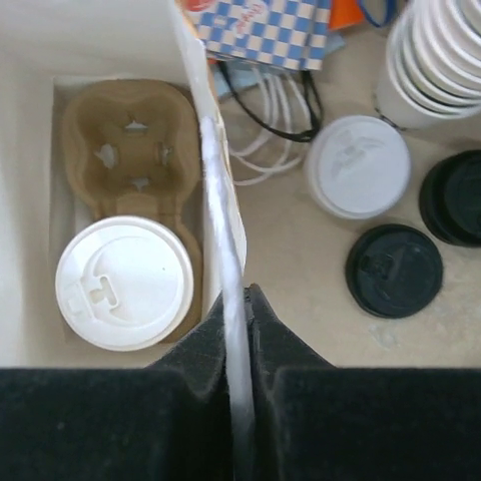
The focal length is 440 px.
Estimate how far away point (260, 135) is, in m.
0.416
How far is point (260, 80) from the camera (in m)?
0.407
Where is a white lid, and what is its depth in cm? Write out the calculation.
Pixel: (358, 157)
Edge pixels: (307, 181), (408, 153)
Size in the image = sqrt((408 - 307)^2 + (181 - 153)^2) = 105 px
Physical size: about 8.9 cm
Distance from the camera = focal length * physical size / size in the image = 440 * 8.9 / 105 = 37.3 cm
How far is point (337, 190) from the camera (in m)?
0.378
